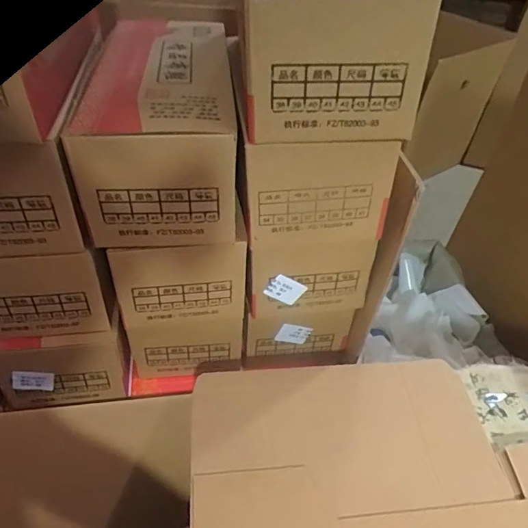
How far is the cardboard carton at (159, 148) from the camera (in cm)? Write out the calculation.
Endpoints: (147, 20), (147, 247)
Actual span ≈ 22.6 cm
Apparent span = 247 - 20 = 227 px
Focal length ≈ 460 px
Distance from the camera = focal length · actual span / apparent span = 460 · 22.6 / 227 = 45.8 cm
